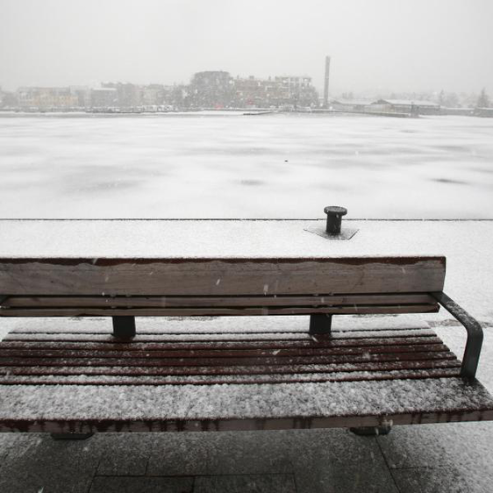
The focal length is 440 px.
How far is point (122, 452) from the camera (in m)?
2.51
